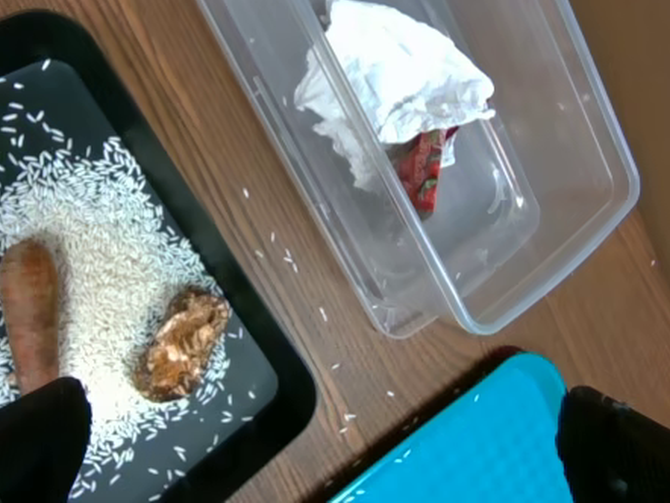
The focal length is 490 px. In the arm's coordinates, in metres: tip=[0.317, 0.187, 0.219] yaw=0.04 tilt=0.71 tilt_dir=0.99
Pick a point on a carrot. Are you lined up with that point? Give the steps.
Carrot: pixel (26, 273)
Spot straight below the gripper: (161, 322)
Offset right in the image ≈ -0.067 m
Offset up in the image ≈ 0.027 m
Image right, in the arm's axes = (cos(yaw), sin(yaw)) = (cos(0.04), sin(0.04)) = (0.999, 0.040)
Image up, in the arm's axes = (-sin(yaw), cos(yaw)) = (-0.040, 0.999)
Move = offset right · image right + offset up · image up = -0.067 · (0.999, 0.040) + 0.027 · (-0.040, 0.999) = (-0.068, 0.024) m
New position = tip + move = (0.317, 0.187) + (-0.068, 0.024) = (0.249, 0.211) m
Distance to move = √((-0.068)² + 0.024²) = 0.072 m
Lined up (within 0.02 m)? 0.072 ≥ 0.02, so no
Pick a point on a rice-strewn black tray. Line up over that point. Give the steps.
Rice-strewn black tray: pixel (32, 49)
Spot straight below the gripper: (161, 322)
Offset right in the image ≈ -0.074 m
Offset up in the image ≈ 0.149 m
Image right, in the arm's axes = (cos(yaw), sin(yaw)) = (cos(0.04), sin(0.04)) = (0.999, 0.040)
Image up, in the arm's axes = (-sin(yaw), cos(yaw)) = (-0.040, 0.999)
Move = offset right · image right + offset up · image up = -0.074 · (0.999, 0.040) + 0.149 · (-0.040, 0.999) = (-0.080, 0.146) m
New position = tip + move = (0.317, 0.187) + (-0.080, 0.146) = (0.237, 0.333) m
Distance to move = √((-0.080)² + 0.146²) = 0.166 m
Already lined up (within 0.02 m)? 0.166 ≥ 0.02, so no
